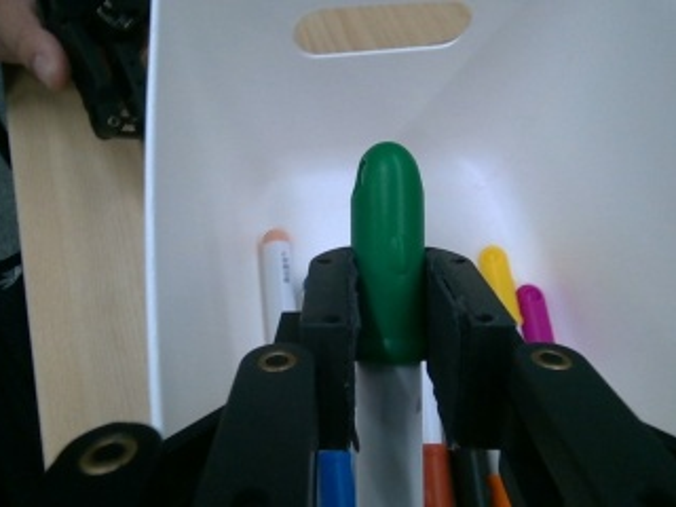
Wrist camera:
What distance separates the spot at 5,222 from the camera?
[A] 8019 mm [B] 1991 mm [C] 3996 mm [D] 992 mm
[D]
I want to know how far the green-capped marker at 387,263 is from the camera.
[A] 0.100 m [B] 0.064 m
[A]
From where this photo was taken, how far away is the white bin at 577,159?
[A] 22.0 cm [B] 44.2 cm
[A]
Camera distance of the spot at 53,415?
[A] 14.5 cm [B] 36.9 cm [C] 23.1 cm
[C]
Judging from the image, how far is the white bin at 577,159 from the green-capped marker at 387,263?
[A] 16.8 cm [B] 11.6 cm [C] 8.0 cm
[A]
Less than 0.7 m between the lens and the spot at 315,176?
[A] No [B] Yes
[B]
